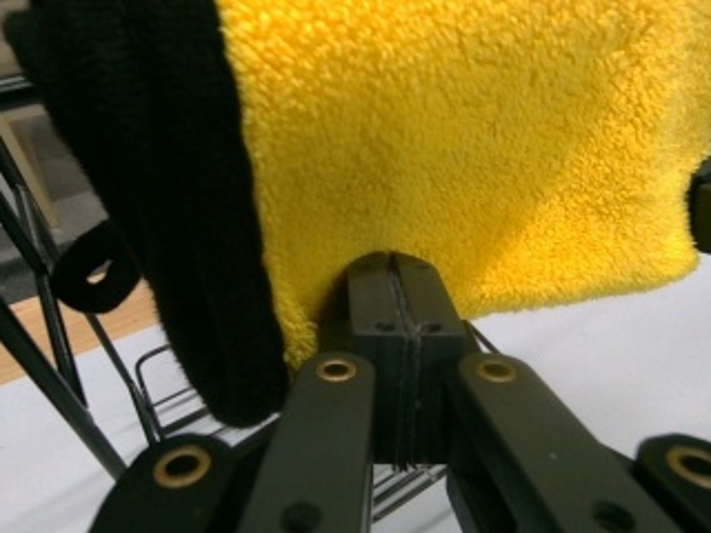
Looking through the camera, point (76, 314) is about 38.0 cm away.
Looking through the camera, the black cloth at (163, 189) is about 7.3 cm away.
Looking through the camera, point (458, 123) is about 9.0 cm away.
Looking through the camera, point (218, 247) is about 7.9 cm away.
